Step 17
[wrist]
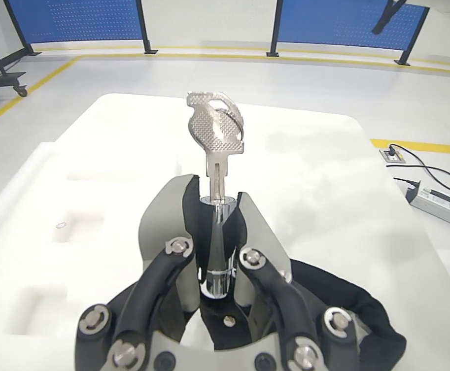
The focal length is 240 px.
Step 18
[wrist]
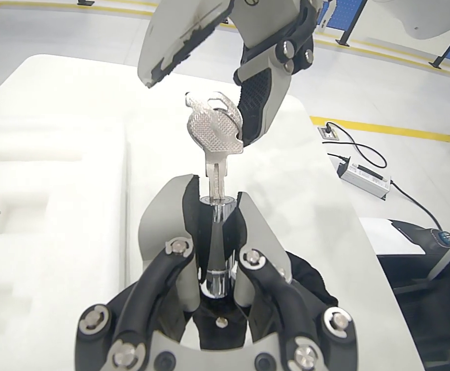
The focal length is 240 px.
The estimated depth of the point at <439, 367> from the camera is 52 cm.
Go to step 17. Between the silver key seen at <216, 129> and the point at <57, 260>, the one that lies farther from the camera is the point at <57, 260>.
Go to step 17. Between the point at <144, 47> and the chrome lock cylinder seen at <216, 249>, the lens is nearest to the chrome lock cylinder seen at <216, 249>.
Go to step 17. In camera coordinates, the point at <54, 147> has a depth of 33 cm.
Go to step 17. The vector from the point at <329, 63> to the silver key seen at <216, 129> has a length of 317 cm.
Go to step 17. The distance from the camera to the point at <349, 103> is 202 cm.
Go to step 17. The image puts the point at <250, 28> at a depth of 261 cm.
